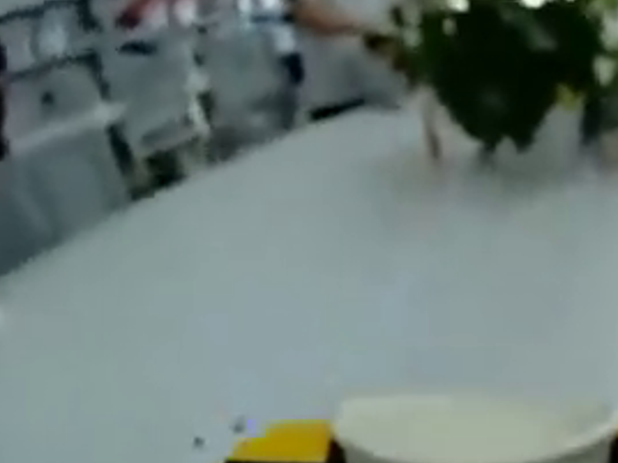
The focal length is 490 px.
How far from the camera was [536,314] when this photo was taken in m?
0.377

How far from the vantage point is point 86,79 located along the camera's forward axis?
4354 mm

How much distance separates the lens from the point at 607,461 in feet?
0.239

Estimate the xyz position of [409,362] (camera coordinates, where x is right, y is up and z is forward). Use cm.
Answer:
(7.5, -10.3, 36.9)

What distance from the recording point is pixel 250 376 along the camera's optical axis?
1.296 feet

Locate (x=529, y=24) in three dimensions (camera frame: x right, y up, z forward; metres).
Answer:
(0.252, 0.252, 0.509)

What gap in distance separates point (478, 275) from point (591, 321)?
12.7cm

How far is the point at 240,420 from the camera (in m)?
0.352

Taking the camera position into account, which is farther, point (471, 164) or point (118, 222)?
point (118, 222)

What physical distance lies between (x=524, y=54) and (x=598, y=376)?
40.6 centimetres

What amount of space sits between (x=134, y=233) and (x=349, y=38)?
0.810m

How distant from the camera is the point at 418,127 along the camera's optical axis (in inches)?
39.05

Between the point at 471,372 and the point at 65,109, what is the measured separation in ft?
15.914

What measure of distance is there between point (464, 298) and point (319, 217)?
0.280 metres

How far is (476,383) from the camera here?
0.328 metres

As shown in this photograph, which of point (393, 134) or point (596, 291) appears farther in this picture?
point (393, 134)

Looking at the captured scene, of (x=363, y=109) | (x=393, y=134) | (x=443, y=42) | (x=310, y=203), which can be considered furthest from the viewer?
(x=363, y=109)

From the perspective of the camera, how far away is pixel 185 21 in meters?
4.881

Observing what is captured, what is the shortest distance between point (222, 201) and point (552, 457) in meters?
0.762

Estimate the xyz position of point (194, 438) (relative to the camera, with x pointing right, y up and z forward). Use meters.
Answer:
(-0.094, -0.151, 0.342)

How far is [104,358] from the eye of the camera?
461mm

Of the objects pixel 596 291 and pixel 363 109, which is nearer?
pixel 596 291

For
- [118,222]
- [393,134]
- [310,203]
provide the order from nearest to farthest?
[310,203]
[118,222]
[393,134]
